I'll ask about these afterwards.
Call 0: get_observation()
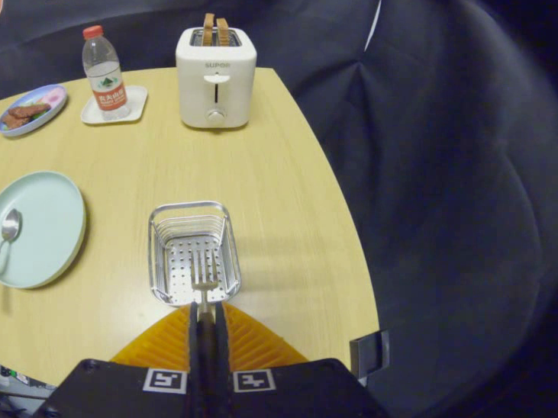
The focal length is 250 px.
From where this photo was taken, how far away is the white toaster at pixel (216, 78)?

0.295m.

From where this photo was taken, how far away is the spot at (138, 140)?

0.363m.

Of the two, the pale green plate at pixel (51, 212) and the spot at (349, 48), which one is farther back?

The spot at (349, 48).

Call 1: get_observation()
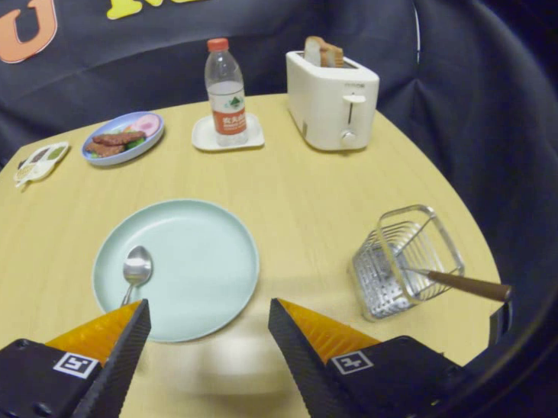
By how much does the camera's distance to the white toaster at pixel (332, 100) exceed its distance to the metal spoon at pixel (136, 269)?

0.088m.

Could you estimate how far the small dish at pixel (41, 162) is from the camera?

0.385m.

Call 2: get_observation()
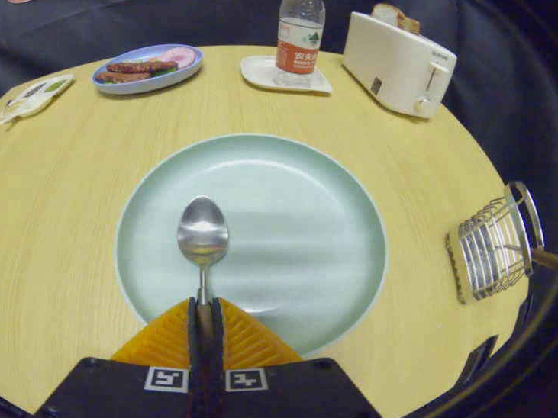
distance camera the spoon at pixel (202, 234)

0.176m.

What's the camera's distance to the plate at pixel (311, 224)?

0.211m.

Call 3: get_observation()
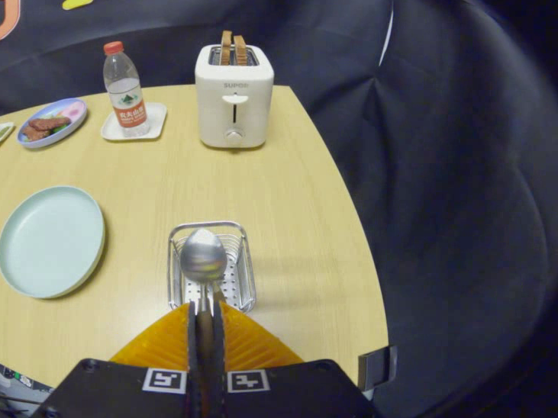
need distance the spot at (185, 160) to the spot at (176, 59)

0.471m.

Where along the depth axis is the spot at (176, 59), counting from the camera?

0.564m.

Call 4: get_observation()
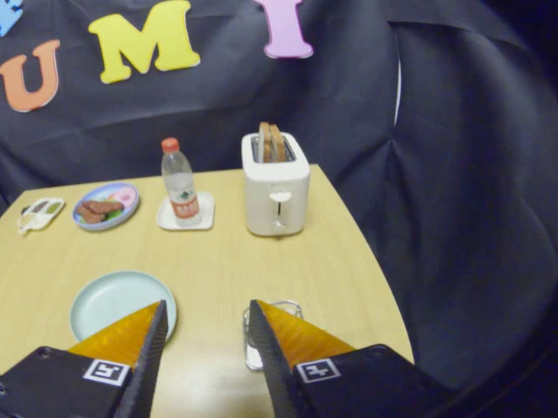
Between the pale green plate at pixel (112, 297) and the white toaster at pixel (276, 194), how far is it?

0.378m.

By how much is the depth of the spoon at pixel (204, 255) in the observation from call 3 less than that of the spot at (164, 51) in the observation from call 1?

0.348m.

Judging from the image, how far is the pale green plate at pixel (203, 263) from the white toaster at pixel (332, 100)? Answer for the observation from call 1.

0.331m.

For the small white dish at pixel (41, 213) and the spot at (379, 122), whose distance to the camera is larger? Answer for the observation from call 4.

The spot at (379, 122).

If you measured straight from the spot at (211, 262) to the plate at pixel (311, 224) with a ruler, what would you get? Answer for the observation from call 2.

0.090m.

